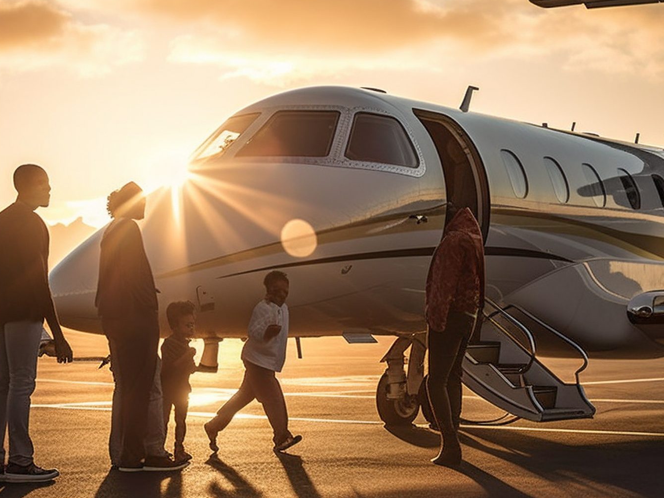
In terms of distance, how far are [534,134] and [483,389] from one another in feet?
11.6

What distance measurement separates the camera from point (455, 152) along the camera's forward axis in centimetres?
1184

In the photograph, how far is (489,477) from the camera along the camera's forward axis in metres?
9.10

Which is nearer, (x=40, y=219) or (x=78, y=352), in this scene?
(x=40, y=219)

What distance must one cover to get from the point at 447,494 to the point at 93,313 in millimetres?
3492

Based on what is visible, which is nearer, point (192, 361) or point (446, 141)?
point (192, 361)

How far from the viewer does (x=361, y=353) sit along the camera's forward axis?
3415 centimetres

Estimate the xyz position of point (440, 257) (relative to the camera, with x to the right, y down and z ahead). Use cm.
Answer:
(87, 7, 1001)

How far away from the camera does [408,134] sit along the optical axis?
11635mm

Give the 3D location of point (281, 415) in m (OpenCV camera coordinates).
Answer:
(-0.42, 1.38, 10.32)

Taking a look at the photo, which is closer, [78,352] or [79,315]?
[79,315]

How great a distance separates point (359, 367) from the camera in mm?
26042

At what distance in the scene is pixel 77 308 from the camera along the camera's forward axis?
401 inches

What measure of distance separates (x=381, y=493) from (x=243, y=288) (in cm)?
267

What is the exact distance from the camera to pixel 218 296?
1021cm

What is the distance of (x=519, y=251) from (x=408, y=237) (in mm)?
1803

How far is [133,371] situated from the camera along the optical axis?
929cm

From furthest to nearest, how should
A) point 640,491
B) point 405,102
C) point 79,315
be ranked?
point 405,102
point 79,315
point 640,491

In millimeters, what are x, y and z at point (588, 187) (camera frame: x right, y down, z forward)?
(2875, -685, 14019)

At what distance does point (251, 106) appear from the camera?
11703mm

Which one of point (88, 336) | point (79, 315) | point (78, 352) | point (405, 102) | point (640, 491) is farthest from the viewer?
point (88, 336)

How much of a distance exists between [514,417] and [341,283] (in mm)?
2019

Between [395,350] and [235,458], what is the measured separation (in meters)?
3.54
